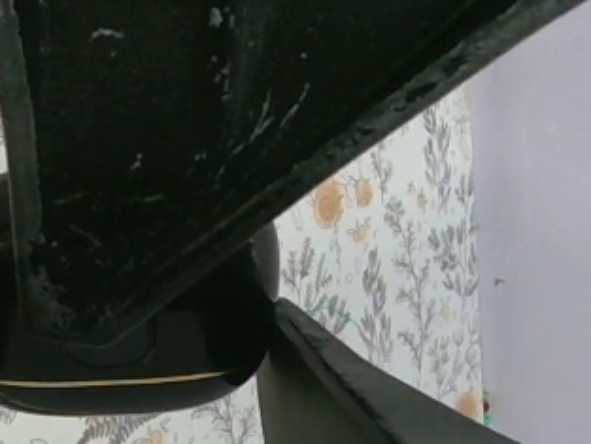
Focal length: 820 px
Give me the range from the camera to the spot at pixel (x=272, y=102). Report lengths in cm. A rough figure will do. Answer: About 9 centimetres.
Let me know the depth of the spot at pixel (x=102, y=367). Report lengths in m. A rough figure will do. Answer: That's 0.12 metres.
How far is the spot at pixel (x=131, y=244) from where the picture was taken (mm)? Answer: I'd estimate 92 millimetres.
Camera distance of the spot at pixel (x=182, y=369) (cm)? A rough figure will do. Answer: About 13 centimetres.
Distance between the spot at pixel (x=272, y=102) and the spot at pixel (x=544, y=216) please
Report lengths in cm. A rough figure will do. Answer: 62 centimetres
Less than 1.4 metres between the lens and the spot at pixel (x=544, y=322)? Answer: Yes
